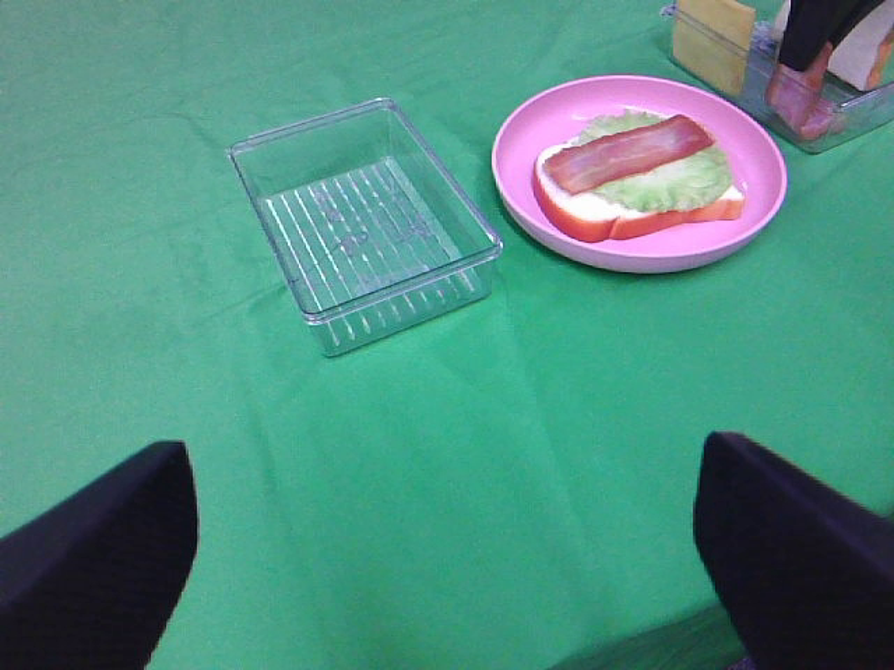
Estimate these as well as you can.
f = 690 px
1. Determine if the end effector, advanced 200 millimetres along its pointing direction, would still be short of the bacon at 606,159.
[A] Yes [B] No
[A]
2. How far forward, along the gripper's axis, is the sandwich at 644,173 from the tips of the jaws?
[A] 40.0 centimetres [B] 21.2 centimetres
[A]
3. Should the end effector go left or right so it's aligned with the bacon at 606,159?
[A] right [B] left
[A]
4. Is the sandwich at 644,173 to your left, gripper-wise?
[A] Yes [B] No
[B]
